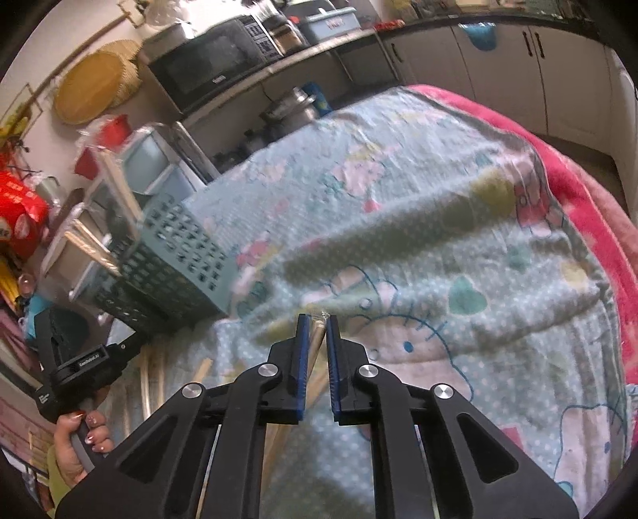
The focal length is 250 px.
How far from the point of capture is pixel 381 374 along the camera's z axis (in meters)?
0.07

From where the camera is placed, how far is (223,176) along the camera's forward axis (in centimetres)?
59.1

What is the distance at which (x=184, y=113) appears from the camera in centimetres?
60.7

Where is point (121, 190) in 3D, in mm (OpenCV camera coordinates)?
(-146, -54, 134)

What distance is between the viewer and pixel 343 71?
1.24m

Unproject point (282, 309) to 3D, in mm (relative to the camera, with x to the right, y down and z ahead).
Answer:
(-27, 36, 188)

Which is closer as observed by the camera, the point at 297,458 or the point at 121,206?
the point at 297,458

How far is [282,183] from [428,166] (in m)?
0.21

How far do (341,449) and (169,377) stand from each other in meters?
0.20

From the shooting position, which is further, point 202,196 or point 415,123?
point 202,196

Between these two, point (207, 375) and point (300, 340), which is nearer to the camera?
point (300, 340)

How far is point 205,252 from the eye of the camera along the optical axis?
8.83 inches

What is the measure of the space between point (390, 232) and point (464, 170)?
0.10 meters

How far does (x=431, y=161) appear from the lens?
0.21 metres

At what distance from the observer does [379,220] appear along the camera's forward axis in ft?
0.59

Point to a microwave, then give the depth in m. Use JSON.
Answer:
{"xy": [207, 76], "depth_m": 0.597}

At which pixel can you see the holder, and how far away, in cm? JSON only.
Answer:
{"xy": [176, 256], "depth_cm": 18.5}

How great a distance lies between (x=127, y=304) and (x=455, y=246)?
321 millimetres

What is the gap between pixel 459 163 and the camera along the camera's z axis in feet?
0.63
